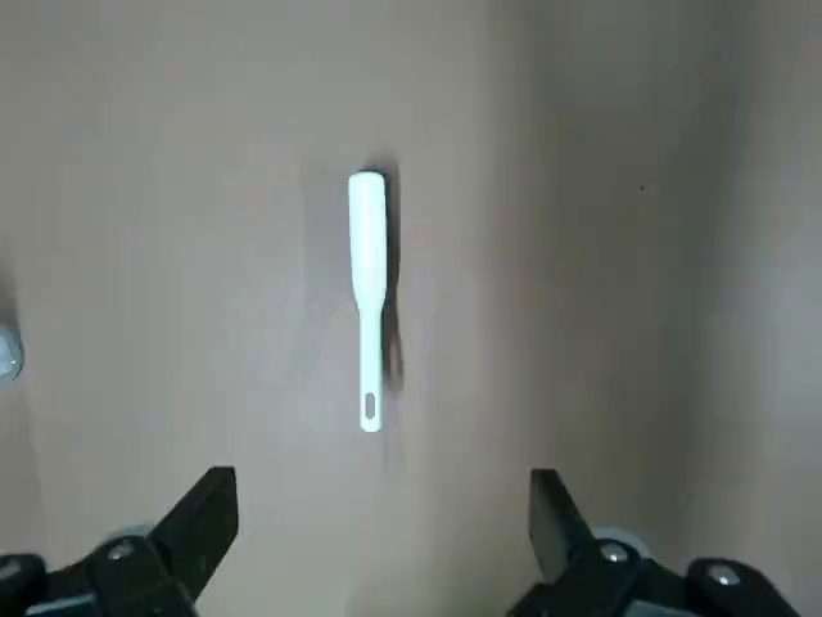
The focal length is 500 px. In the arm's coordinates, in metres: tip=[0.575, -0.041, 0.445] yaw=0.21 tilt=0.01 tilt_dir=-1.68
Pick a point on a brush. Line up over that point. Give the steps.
Brush: pixel (369, 296)
Spot straight below the gripper: (414, 306)
Offset right in the image ≈ -0.048 m
Offset up in the image ≈ 0.016 m
Image right, in the arm's axes = (cos(yaw), sin(yaw)) = (cos(0.21), sin(0.21)) = (0.978, 0.208)
Image up, in the arm's axes = (-sin(yaw), cos(yaw)) = (-0.208, 0.978)
Move = offset right × image right + offset up × image up = -0.048 × (0.978, 0.208) + 0.016 × (-0.208, 0.978) = (-0.050, 0.006) m
New position = tip + move = (0.575, -0.041) + (-0.050, 0.006) = (0.525, -0.035) m
Distance to move = √((-0.050)² + 0.006²) = 0.050 m
Lined up already (within 0.02 m)? 0.050 ≥ 0.02, so no
